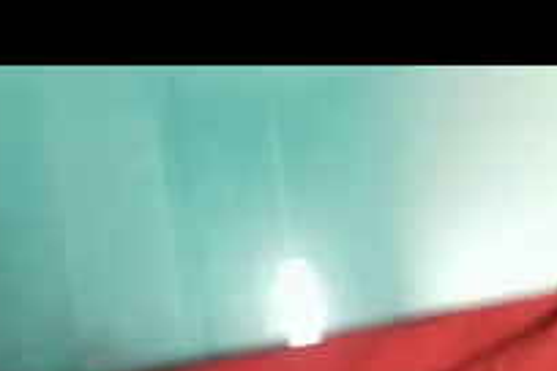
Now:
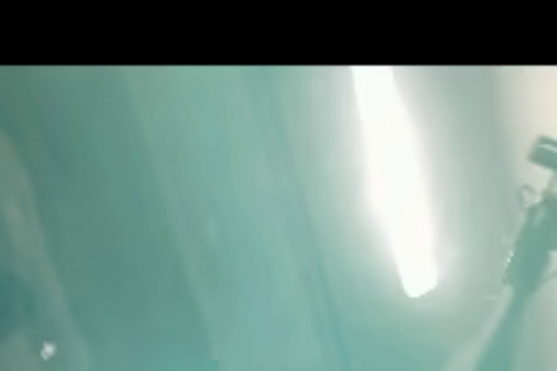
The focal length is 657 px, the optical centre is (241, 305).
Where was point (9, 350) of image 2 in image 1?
out of view
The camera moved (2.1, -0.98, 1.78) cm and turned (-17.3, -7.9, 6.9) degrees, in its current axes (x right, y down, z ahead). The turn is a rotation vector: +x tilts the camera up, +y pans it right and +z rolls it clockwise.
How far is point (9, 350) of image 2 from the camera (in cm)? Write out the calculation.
Same point in image 1: out of view, so can't triangulate
Depth ≈ 29.7 cm
